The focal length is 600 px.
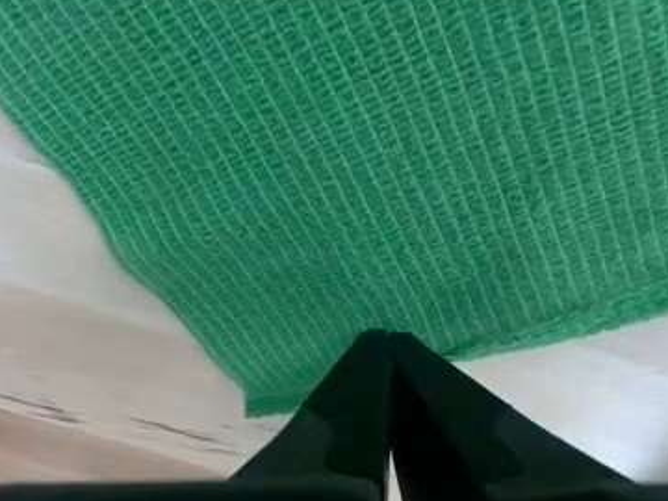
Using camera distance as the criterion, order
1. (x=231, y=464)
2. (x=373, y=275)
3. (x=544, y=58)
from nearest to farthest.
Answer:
1. (x=544, y=58)
2. (x=373, y=275)
3. (x=231, y=464)

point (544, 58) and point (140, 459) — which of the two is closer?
point (544, 58)

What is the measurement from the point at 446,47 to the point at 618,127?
0.03m

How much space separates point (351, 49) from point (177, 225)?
0.04 m

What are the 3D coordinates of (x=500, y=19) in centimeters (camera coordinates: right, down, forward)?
(2.0, -2.8, 7.4)

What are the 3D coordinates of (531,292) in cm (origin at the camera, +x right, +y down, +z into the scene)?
(3.3, 0.7, 10.1)

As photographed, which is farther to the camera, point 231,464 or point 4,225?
point 231,464

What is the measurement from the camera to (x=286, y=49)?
7.9 cm

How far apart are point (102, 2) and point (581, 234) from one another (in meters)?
0.08

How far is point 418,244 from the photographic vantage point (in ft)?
0.32

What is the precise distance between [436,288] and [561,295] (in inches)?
0.83

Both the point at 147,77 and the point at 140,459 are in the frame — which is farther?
the point at 140,459

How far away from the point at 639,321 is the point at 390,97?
59mm

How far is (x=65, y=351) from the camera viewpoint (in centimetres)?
12.7

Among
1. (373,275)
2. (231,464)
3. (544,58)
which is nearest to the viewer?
(544,58)

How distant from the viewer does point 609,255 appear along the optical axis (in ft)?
0.31

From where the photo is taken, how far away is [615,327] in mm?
104

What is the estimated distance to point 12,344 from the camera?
128 mm

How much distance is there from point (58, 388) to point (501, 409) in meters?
0.10

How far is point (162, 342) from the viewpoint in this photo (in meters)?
0.12

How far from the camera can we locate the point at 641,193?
0.09 meters

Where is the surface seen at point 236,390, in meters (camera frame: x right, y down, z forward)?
(-0.021, 0.030, 0.128)

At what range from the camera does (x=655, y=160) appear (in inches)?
3.30
